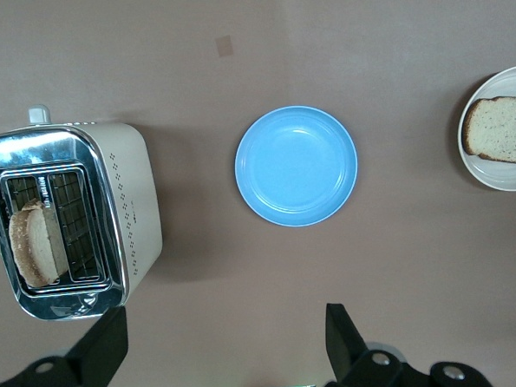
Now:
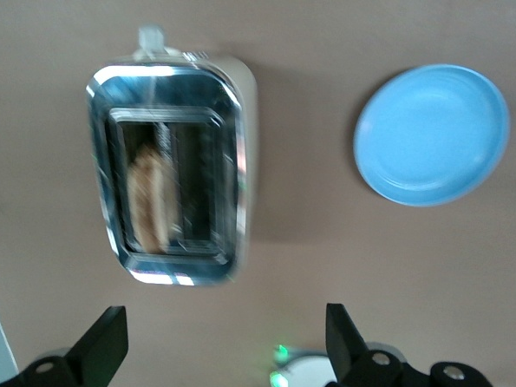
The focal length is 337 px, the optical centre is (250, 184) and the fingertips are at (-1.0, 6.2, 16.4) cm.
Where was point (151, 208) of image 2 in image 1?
[29, 243]
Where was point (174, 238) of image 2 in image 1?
[64, 273]
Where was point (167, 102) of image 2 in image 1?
[41, 159]
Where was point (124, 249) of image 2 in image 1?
[23, 291]
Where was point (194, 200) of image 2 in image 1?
[81, 237]
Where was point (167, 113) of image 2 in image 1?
[43, 167]
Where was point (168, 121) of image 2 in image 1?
[45, 174]
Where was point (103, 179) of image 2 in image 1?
out of view
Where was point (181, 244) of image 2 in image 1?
[71, 277]
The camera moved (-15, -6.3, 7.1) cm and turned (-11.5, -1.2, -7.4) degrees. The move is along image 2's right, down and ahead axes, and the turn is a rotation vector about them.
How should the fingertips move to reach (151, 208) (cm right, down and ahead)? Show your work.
In image 1: (29, 243)
Lens distortion: small
Corrected for the turn = (29, 243) rotated by (11.5, 1.2, 7.4) degrees = (39, 147)
Shift in x = 39 − 151 = -112 px
Pixels from centre = 39 − 250 = -211 px
Depth = (focal length × move right − pixels from centre × move ahead) / shift = (337 × (-15) − (-211) × 7.1) / (-112) = (-5055 − (-1498.1)) / (-112) = -3556.9 / (-112) = 31.8 cm
Right of the camera = (x − centre x) × depth / focal length = (151 − 250) × 31.8 / 337 = -9.3 cm
Down from the camera = (y − centre y) × depth / focal length = (208 − 184) × 31.8 / 337 = 2.3 cm
From the fingertips = (right, down, depth) − fingertips = (-9.3, 2.3, 31.8) − (-1.0, 6.2, 16.4) = (-8.3, -3.9, 15.4) cm
If I closed now, would that point be between the fingertips? no
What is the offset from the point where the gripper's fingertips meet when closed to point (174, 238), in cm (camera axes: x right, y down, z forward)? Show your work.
In image 1: (64, 273)
Lens distortion: small
Corrected for the turn = (64, 273) rotated by (11.5, 1.2, 7.4) degrees = (72, 180)
Shift in x = 72 − 174 = -102 px
Pixels from centre = 72 − 250 = -178 px
Depth = (focal length × move right − pixels from centre × move ahead) / shift = (337 × (-15) − (-178) × 7.1) / (-102) = (-5055 − (-1263.8)) / (-102) = -3791.2 / (-102) = 37.2 cm
Right of the camera = (x − centre x) × depth / focal length = (174 − 250) × 37.2 / 337 = -8.4 cm
Down from the camera = (y − centre y) × depth / focal length = (238 − 184) × 37.2 / 337 = 6.0 cm
From the fingertips = (right, down, depth) − fingertips = (-8.4, 6.0, 37.2) − (-1.0, 6.2, 16.4) = (-7.4, -0.2, 20.8) cm
If I closed now, would that point be between the fingertips? no
